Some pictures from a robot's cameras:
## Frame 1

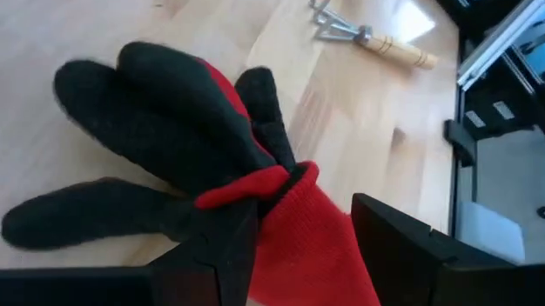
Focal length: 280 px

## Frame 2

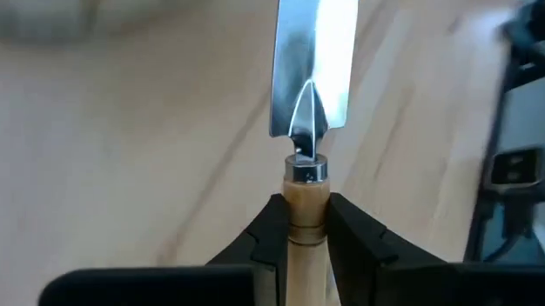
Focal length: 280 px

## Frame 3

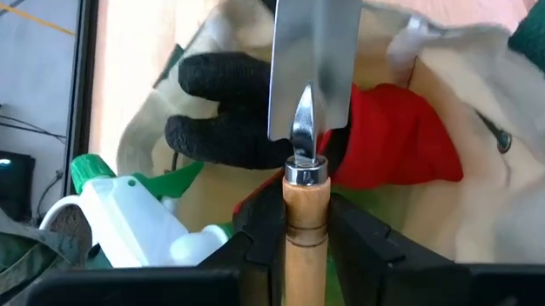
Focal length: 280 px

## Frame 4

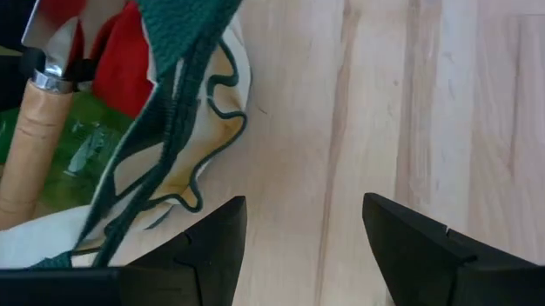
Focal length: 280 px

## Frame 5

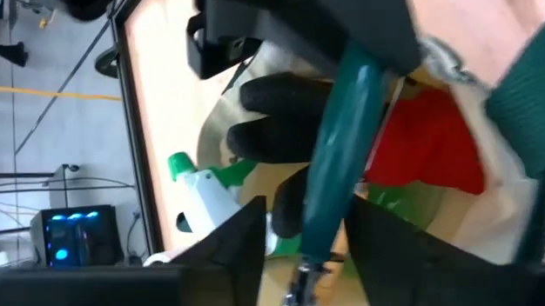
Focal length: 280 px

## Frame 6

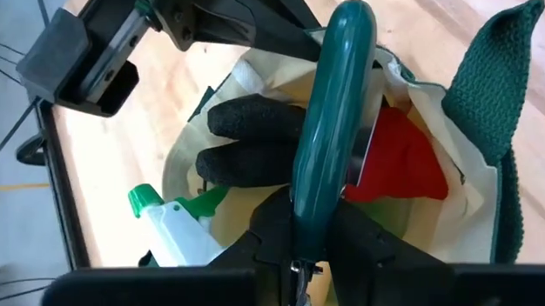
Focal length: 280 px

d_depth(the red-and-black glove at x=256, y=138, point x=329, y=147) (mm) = 65
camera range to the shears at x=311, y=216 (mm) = 87
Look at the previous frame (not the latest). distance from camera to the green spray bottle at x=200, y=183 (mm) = 163
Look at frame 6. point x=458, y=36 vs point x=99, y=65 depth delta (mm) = 109
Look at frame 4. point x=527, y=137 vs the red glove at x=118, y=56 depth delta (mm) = 31
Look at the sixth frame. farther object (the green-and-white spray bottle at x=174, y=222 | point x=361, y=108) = green-and-white spray bottle at x=174, y=222
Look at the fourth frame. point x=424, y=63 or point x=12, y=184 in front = point x=12, y=184
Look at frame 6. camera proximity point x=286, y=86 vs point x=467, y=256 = point x=467, y=256
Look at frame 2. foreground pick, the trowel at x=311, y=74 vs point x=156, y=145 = trowel at x=311, y=74
